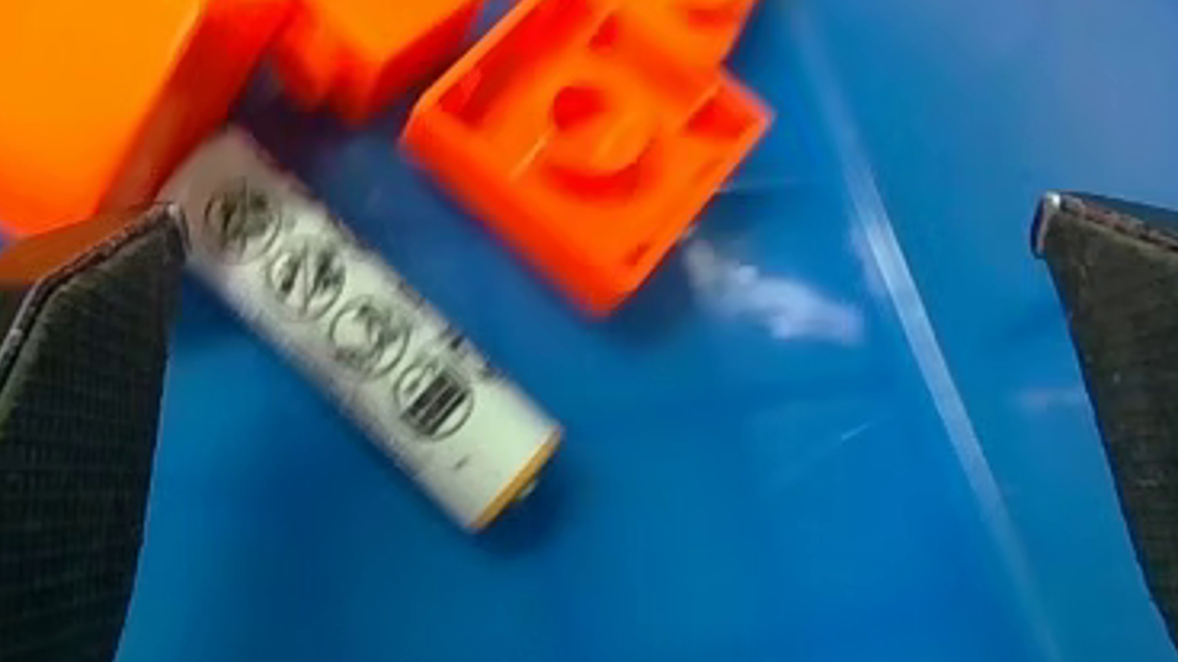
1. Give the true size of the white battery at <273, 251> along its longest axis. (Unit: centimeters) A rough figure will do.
about 5 centimeters
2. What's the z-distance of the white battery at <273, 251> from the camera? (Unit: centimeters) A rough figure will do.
about 13 centimeters
